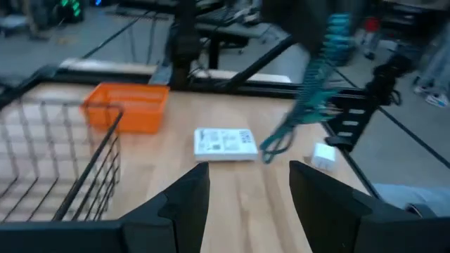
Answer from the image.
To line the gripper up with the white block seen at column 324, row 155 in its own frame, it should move 6.7 in to the right and 5.3 in down.
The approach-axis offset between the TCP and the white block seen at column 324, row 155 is 11.2 in.
